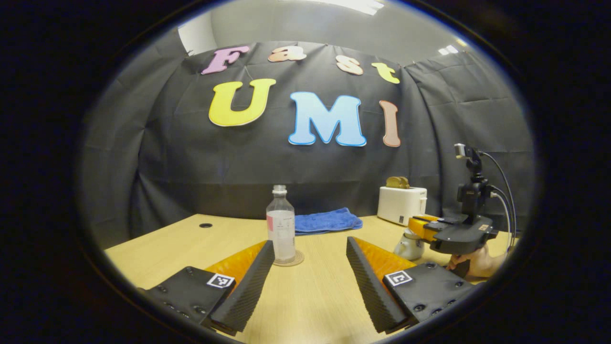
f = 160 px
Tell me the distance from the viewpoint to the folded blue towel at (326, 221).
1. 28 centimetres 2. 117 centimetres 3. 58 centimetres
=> 3
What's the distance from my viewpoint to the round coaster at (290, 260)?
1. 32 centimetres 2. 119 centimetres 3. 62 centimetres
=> 1
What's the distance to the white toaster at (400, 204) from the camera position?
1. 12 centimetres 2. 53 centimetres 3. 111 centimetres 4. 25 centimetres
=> 2
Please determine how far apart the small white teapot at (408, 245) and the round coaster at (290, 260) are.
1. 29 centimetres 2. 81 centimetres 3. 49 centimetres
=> 1
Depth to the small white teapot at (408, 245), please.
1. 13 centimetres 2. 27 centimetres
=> 2
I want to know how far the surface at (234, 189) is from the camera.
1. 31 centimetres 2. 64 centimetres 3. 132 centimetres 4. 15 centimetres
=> 2
